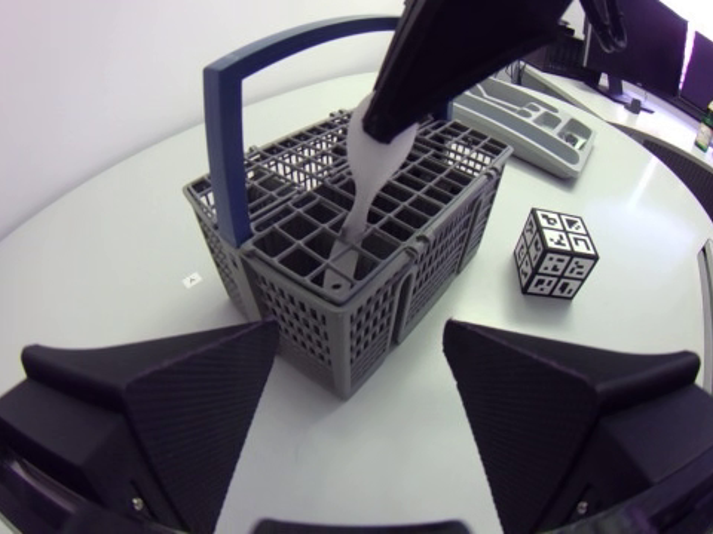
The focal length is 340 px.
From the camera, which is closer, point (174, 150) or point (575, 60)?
point (174, 150)

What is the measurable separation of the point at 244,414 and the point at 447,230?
165 mm

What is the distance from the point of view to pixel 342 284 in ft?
0.52

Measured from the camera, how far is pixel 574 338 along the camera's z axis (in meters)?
0.26

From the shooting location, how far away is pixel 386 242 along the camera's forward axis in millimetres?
175

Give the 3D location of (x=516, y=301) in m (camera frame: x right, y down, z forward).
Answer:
(0.149, 0.035, 0.289)

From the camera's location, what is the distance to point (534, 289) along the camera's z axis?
11.31 inches

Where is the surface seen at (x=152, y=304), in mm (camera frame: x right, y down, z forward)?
(-194, 39, 278)

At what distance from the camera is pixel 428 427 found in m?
0.21

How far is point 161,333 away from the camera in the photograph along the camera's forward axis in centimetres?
25.8

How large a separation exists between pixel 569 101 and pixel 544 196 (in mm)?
810

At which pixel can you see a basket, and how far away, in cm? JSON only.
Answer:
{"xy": [343, 282], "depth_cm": 15.9}

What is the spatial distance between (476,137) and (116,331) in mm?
372

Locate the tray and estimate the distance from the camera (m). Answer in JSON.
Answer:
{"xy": [523, 120], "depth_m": 0.495}

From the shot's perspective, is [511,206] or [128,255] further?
[511,206]

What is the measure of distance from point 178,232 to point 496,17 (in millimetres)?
370

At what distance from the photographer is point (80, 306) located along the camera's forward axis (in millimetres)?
267

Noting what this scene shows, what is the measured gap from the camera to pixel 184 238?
0.34 m

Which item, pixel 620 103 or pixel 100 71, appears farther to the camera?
pixel 620 103
